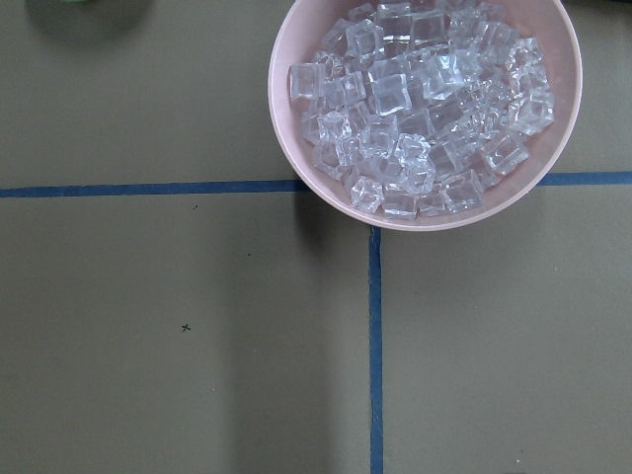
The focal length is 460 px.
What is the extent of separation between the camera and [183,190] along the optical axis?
1.366 feet

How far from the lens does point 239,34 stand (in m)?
0.42

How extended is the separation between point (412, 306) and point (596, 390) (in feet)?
0.52

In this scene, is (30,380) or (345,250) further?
(30,380)

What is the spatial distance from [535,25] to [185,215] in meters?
0.32

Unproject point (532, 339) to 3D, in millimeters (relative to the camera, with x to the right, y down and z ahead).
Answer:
(176, 85, 373)

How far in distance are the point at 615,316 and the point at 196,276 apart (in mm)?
353

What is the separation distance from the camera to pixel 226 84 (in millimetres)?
418

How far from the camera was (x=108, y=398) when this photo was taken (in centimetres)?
41.1

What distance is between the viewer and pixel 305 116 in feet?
1.14

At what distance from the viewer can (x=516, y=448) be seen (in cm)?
36.9

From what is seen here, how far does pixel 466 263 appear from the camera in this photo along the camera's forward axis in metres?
0.38

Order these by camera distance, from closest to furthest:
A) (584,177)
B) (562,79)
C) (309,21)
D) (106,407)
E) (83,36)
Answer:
1. (562,79)
2. (309,21)
3. (584,177)
4. (106,407)
5. (83,36)

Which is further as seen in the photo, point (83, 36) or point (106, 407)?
point (83, 36)

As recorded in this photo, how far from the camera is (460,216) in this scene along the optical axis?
0.31 meters

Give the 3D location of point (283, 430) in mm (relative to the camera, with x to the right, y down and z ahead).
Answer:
(-29, 167, 391)

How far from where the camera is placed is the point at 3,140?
440 millimetres

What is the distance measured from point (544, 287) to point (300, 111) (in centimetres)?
24.4

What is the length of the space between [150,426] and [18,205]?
0.24 m

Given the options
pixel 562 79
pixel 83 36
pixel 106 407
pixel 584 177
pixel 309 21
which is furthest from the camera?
pixel 83 36

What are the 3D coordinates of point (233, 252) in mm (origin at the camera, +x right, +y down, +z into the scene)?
(-75, 15, 407)

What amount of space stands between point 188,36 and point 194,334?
0.28 m

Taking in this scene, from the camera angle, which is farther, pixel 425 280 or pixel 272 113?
pixel 425 280
